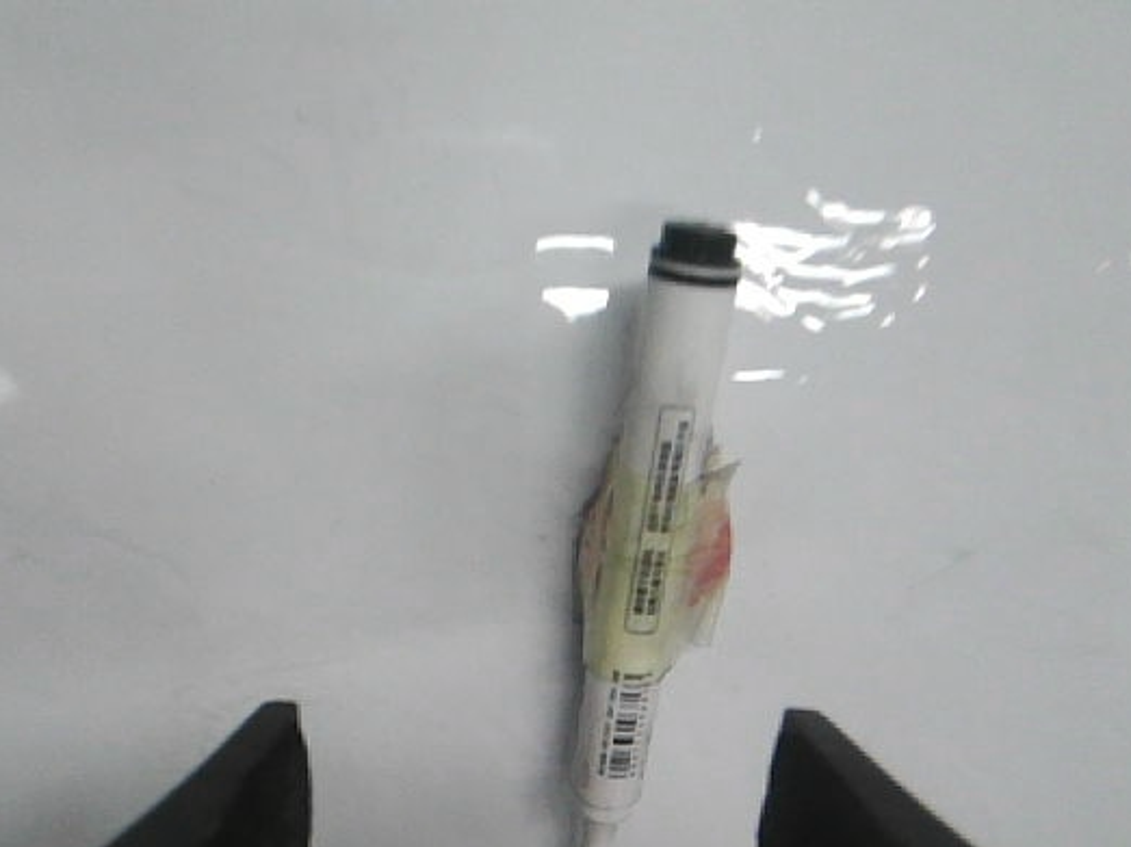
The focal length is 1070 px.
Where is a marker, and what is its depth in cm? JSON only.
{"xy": [655, 529], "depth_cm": 19.1}
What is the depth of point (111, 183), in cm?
19.3
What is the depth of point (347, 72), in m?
0.189
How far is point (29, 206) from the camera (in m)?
0.194
